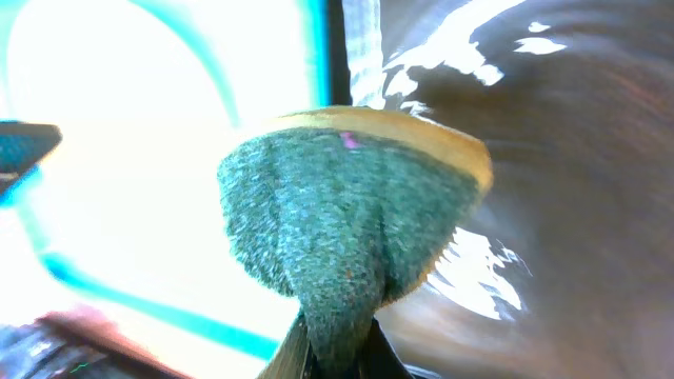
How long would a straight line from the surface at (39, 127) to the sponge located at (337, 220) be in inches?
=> 12.7 inches
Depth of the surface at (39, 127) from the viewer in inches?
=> 10.8 inches
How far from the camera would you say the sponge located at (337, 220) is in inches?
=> 2.7 inches
